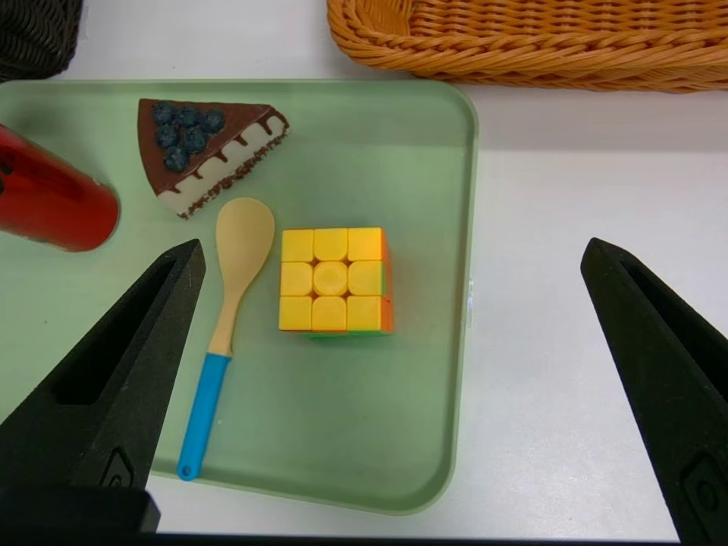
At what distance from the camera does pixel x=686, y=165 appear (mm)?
303 millimeters

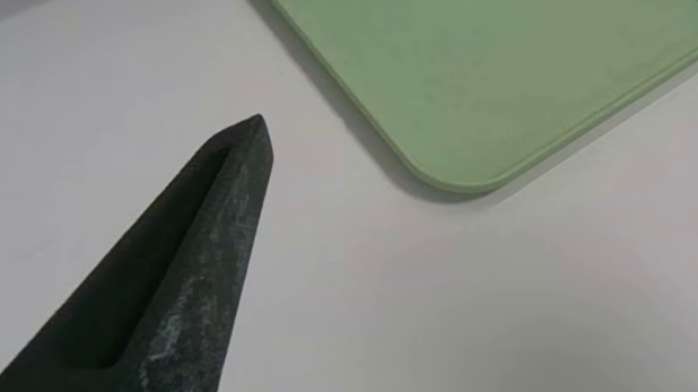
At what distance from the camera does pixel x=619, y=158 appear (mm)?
344 millimeters

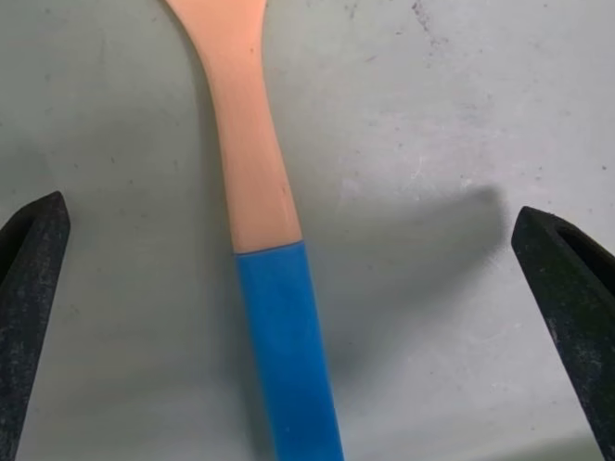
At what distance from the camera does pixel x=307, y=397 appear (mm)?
121 millimeters

